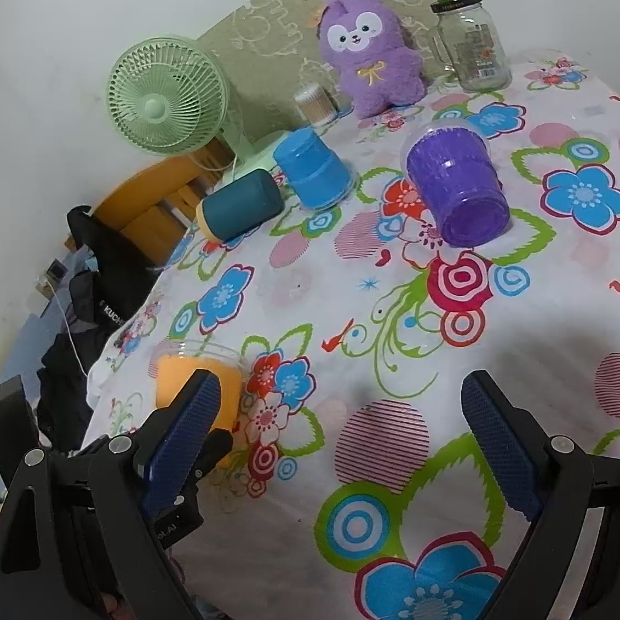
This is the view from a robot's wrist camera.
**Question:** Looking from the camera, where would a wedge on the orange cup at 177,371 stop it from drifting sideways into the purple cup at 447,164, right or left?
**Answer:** Right

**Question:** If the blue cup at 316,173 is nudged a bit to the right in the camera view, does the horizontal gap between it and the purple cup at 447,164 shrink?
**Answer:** Yes

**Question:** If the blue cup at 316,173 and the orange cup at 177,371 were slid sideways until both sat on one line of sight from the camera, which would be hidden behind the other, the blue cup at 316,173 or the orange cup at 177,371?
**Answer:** The blue cup

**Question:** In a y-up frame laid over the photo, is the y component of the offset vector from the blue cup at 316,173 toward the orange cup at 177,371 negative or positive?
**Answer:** Negative

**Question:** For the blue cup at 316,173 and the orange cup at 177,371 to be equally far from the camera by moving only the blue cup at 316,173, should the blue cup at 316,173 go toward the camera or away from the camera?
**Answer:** Toward the camera

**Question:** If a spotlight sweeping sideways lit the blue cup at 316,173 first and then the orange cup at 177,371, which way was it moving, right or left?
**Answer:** Left

